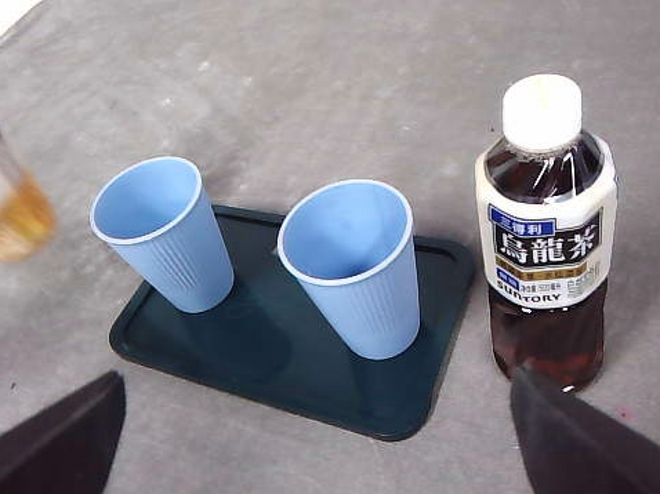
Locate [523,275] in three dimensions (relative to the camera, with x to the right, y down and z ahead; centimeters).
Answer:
(9.2, 1.3, 29.8)

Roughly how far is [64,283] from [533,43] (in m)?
0.49

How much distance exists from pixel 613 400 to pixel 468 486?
10.0 cm

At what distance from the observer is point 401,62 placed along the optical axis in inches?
25.16

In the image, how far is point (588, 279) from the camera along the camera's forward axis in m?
0.30

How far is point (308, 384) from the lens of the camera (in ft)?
1.41

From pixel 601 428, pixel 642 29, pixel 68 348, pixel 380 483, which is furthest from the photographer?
pixel 642 29

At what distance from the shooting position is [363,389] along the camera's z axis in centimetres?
41.6

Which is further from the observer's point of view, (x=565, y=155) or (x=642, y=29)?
(x=642, y=29)

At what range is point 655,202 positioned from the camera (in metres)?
0.45

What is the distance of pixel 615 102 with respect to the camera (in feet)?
1.72

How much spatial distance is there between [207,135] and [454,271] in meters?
0.32

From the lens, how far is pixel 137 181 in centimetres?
46.6

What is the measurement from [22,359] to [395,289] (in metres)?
0.34

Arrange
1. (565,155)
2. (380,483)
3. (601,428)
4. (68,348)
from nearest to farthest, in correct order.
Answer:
1. (601,428)
2. (565,155)
3. (380,483)
4. (68,348)

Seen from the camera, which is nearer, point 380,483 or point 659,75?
point 380,483

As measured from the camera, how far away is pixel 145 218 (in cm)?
47.5

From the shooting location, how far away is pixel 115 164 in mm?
657

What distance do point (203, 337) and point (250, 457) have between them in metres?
0.11

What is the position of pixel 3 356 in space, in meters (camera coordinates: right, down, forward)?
(-0.275, 0.092, 0.522)

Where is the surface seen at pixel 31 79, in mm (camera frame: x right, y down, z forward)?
(-400, -225, 828)

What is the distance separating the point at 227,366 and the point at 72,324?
16.0 cm

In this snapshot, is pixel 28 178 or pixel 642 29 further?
pixel 642 29
